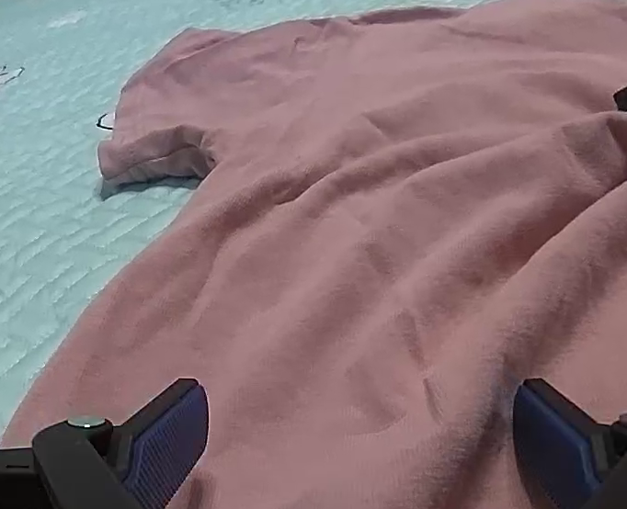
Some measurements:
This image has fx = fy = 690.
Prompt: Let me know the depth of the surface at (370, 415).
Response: 0.167 meters

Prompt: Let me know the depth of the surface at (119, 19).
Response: 0.724 meters

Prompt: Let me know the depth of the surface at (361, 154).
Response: 0.256 meters

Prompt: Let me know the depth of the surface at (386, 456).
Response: 0.144 meters

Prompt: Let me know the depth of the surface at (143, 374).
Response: 0.188 meters

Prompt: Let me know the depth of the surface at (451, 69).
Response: 0.356 meters

